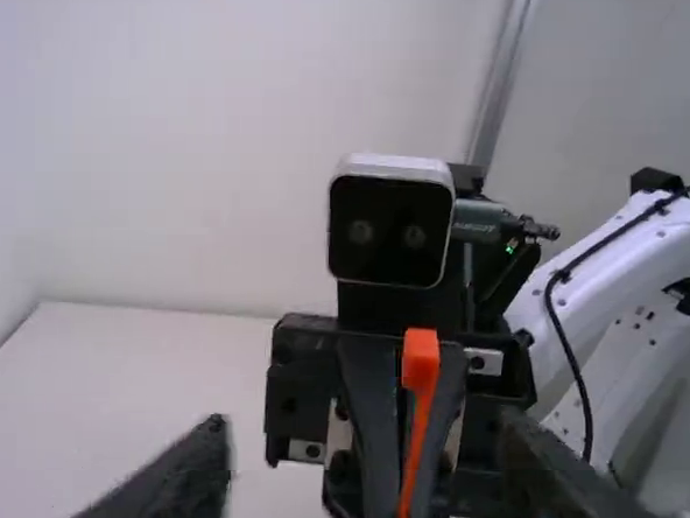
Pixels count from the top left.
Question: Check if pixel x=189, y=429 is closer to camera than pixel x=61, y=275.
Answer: yes

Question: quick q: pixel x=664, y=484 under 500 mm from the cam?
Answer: no

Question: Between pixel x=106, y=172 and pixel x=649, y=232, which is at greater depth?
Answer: Pixel x=106, y=172 is deeper.

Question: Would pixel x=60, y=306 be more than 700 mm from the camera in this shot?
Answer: yes

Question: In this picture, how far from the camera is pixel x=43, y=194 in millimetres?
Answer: Pixel x=43, y=194 sits about 833 mm away.

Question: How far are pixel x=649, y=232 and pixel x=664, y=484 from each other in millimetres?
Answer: My estimate is 1189 mm.

